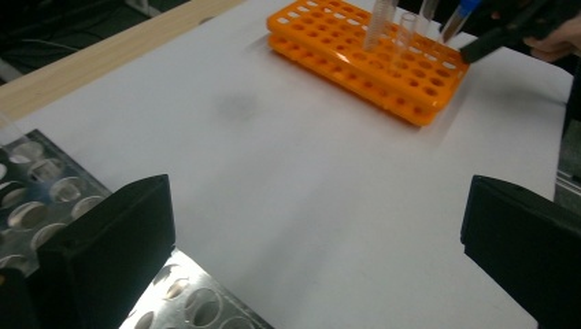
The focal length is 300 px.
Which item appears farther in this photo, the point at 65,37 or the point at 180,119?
the point at 65,37

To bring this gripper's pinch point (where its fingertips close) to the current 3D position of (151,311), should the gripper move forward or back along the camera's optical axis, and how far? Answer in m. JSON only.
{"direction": "forward", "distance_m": 0.038}

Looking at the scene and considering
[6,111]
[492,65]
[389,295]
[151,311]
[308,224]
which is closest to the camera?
[151,311]

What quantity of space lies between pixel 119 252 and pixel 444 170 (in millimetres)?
329

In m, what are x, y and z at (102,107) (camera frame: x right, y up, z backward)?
(-0.209, 0.063, -0.327)

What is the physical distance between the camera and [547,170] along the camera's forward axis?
33.6 cm

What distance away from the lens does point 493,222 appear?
7.6 centimetres

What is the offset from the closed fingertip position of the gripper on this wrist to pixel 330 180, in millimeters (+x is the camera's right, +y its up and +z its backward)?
(31, -8, -187)

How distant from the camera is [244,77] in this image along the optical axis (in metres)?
0.379

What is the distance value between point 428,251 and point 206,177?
0.216 metres

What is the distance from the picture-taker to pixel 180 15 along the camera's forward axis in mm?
491

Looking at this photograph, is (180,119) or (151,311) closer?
(151,311)

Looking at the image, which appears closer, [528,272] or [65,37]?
[528,272]

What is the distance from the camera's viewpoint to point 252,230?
26.0cm

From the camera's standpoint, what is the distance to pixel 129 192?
7.6cm

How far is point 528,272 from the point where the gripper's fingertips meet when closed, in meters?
0.066

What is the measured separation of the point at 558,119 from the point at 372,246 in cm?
33.5

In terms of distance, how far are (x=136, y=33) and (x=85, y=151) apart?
247 mm

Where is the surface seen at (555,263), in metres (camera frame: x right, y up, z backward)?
(0.056, -0.021, -0.063)

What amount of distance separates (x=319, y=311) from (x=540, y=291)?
0.185 m

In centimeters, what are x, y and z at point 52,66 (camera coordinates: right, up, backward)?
(-31.5, 13.0, -39.0)

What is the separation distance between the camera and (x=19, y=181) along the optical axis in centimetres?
18.6

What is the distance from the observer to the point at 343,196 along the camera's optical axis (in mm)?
290

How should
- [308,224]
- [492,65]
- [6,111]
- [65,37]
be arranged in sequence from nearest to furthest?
[308,224]
[6,111]
[492,65]
[65,37]

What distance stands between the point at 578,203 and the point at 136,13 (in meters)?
2.190

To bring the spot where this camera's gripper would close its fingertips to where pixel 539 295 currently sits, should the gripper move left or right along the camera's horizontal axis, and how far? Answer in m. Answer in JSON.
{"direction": "right", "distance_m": 0.046}

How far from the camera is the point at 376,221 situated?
0.911 ft
